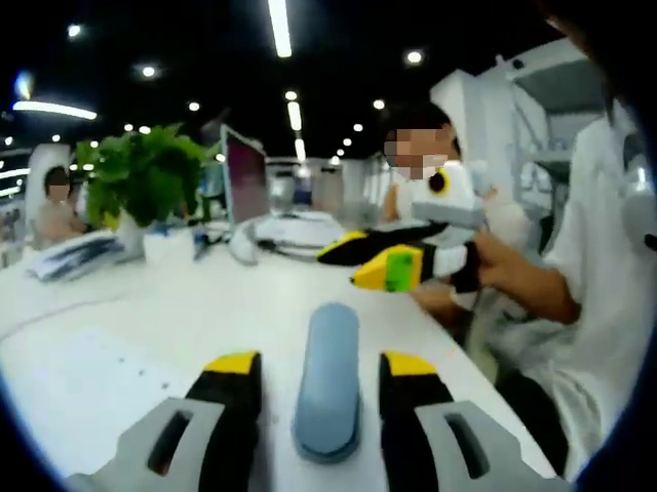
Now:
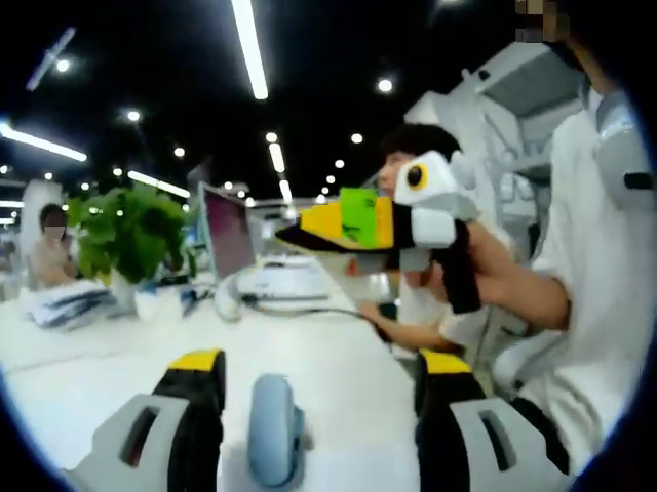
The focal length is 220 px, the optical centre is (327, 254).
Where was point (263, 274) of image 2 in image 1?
[279, 222]
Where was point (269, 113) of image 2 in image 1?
[291, 72]
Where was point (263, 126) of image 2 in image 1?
[283, 85]
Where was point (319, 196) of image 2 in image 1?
[334, 157]
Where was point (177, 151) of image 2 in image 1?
[192, 105]
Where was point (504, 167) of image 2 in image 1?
[527, 157]
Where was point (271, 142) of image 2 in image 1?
[290, 101]
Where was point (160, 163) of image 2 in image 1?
[173, 118]
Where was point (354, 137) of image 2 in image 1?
[376, 103]
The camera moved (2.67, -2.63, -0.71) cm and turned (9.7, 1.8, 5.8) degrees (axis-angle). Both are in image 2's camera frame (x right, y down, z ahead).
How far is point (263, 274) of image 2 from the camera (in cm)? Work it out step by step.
In image 1: (279, 222)
Lens distortion: small
With the camera's turn undone = (279, 222) rotated by (-9.7, -1.8, -5.8) degrees = (271, 265)
Shift in y = 265 - 274 = -9 px, too small to triangulate
Depth ≈ 67.0 cm
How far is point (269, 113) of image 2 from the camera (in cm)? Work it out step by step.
In image 1: (291, 72)
Lens distortion: too large to triangulate
Depth ≈ 284.9 cm
